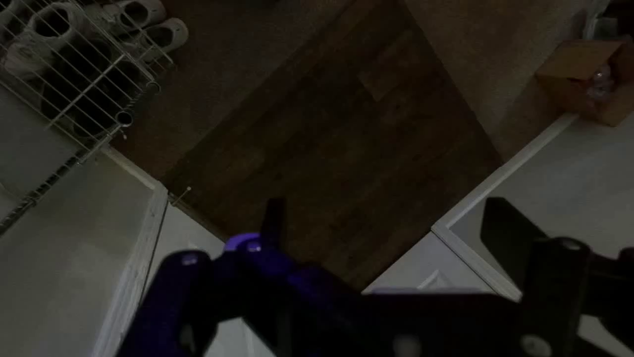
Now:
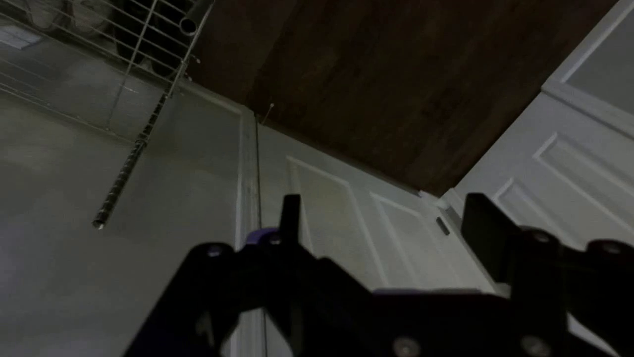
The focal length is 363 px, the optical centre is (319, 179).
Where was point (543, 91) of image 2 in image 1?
[432, 231]
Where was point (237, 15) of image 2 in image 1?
[178, 101]
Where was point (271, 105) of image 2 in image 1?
[188, 188]
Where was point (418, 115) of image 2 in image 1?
[326, 229]
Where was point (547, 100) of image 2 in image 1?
[434, 240]
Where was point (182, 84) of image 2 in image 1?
[102, 150]
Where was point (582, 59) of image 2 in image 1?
[462, 212]
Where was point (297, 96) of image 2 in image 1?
[216, 186]
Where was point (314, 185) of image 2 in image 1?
hidden
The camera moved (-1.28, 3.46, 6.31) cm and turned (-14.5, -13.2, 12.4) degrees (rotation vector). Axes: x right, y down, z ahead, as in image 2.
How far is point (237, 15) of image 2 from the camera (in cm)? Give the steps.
Match in image 1: (178, 101)
Lens distortion: small
With the camera's turn undone = (178, 101) rotated by (14.5, 13.2, -12.4) degrees = (237, 31)
Disparity in y = 31 − 15 = 16 px
Pixels from centre = 31 − 179 = -148 px
Depth = (focal length × move down − pixels from centre × move ahead) / disparity = (363 × 3.46 − (-148) × 6.31) / 16 = (1255.98 − (-933.88)) / 16 = 2189.86 / 16 = 136.9 cm
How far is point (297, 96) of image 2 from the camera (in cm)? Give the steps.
Match in image 1: (216, 186)
Lens distortion: small
With the camera's turn undone = (216, 186) rotated by (14.5, 13.2, -12.4) degrees = (295, 107)
Disparity in y = 107 − 96 = 11 px
Pixels from centre = 107 − 179 = -72 px
Depth = (focal length × move down − pixels from centre × move ahead) / disparity = (363 × 3.46 − (-72) × 6.31) / 11 = (1255.98 − (-454.32)) / 11 = 1710.3 / 11 = 155.5 cm
